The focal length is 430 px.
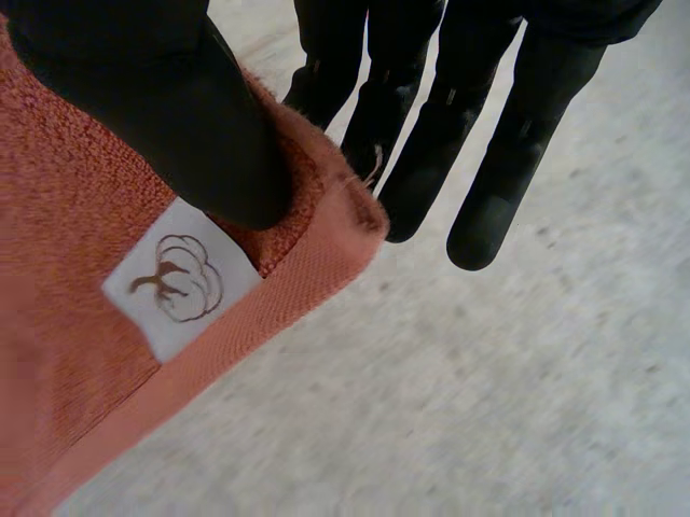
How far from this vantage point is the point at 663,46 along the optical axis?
0.743m

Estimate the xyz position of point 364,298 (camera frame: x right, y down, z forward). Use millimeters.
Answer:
(29, 54, 524)

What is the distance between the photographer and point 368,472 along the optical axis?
1.550 feet

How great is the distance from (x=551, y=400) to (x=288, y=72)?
0.550 metres

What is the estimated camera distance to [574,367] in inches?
21.99

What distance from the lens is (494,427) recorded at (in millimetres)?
517

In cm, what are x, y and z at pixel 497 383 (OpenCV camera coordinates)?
(19.6, 16.2, 53.2)

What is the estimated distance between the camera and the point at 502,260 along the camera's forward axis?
0.577m

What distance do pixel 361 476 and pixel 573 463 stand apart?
0.273 meters

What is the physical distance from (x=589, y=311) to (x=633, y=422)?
0.499 ft

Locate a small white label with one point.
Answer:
[181, 282]

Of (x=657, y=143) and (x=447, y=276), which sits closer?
(x=447, y=276)

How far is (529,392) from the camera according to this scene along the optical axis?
53.8 centimetres

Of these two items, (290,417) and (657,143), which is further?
(657,143)

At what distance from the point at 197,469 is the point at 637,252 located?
25.94 inches

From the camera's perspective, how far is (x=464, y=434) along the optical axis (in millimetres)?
507

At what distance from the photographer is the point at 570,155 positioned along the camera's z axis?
2.120 ft

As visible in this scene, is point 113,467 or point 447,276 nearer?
point 113,467

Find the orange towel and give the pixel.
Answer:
(66, 357)
